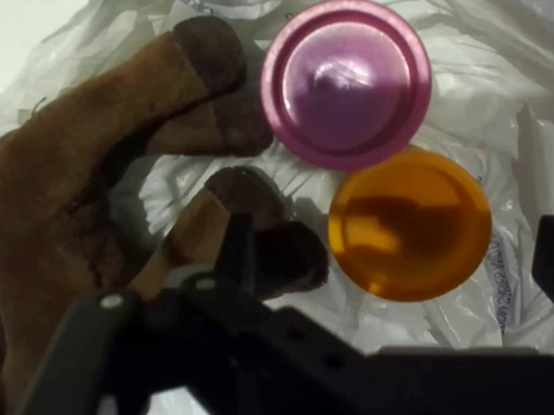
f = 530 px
How wide is the purple tub at 346,85, for grasping purposes? Answer in centimetres. Just the number.

5.1

The orange tub at 410,225 from the purple tub at 346,85, distance? Answer in centimetres. Just the number.

5.2

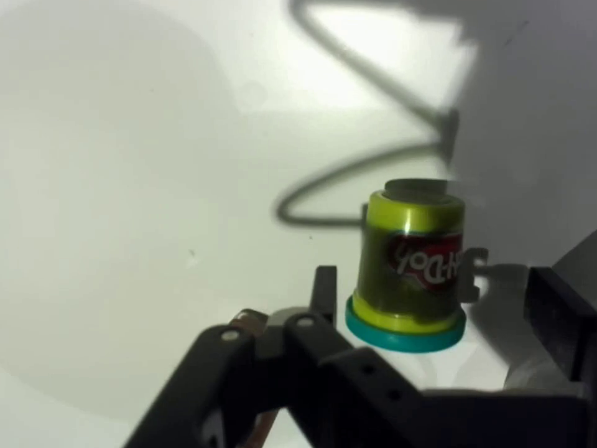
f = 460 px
How wide is the green tub at 413,268, for grasping purposes? Answer in centimetres. Just the number.

3.8

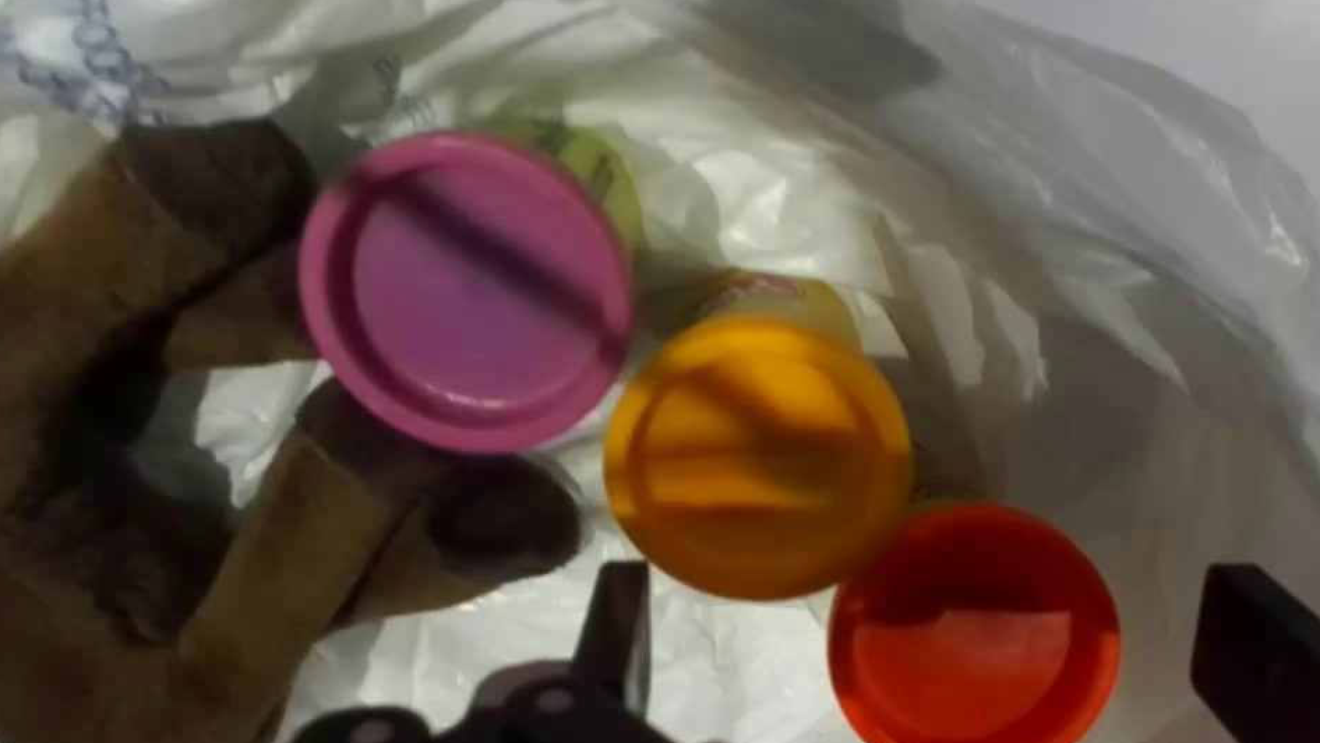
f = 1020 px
How wide is the pink-purple-lidded tub at 466,291, for grasping purposes? Answer in centimetres. Just the number.

5.1

